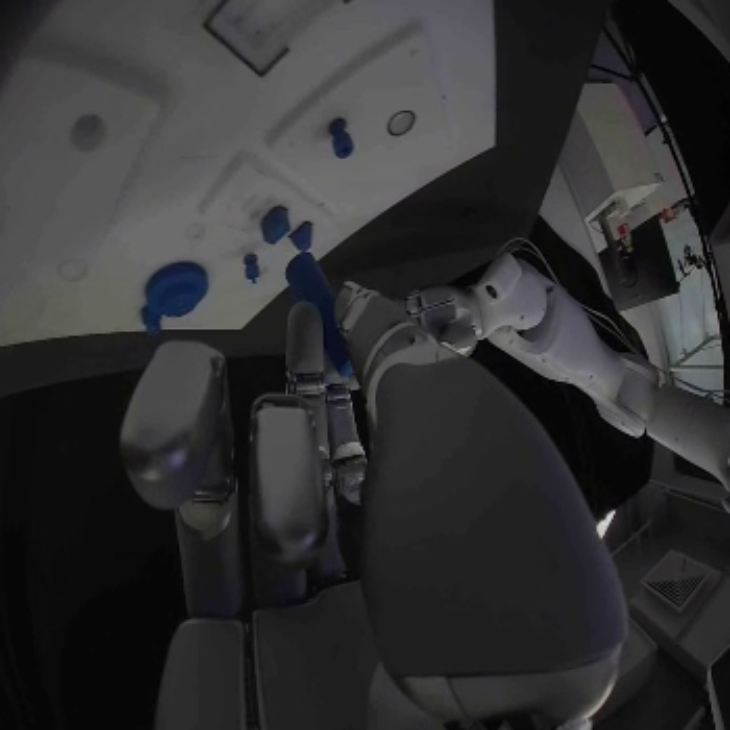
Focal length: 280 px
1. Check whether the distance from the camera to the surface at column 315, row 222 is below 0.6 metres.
Yes.
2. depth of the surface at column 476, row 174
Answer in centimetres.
29.7 centimetres.
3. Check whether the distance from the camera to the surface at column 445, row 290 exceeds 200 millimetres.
Yes.
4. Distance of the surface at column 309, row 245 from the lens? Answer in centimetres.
26.9 centimetres.
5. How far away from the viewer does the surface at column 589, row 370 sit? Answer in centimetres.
35.2 centimetres.
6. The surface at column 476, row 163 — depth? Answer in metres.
0.278 metres.
